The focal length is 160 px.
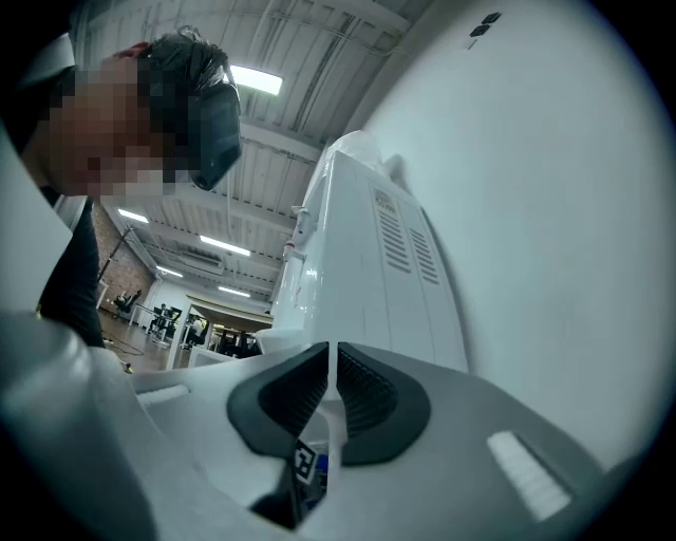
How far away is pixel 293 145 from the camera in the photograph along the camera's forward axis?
165.5cm

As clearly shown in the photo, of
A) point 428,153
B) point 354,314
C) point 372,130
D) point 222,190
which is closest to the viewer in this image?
point 354,314

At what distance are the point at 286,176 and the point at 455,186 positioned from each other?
8.632 feet

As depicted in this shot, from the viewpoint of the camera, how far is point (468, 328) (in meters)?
0.218

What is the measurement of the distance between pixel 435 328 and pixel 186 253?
18.280ft

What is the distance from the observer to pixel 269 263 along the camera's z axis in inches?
160.65

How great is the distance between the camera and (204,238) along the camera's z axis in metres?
2.753

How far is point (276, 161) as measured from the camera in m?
2.106

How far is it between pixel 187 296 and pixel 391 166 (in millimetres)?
1667

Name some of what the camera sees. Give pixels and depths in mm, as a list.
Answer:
- dispenser (370,242): 203 mm

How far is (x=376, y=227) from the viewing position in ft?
0.745

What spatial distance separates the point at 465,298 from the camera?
0.240 m

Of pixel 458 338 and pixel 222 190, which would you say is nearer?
pixel 458 338

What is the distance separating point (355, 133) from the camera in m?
0.558

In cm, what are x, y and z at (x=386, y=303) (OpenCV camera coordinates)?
(5.5, 3.9, 16.6)

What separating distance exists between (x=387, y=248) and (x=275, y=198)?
117.60 inches

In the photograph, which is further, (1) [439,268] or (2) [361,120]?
(2) [361,120]

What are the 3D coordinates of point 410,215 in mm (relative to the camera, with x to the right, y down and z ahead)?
(165, -116, 323)
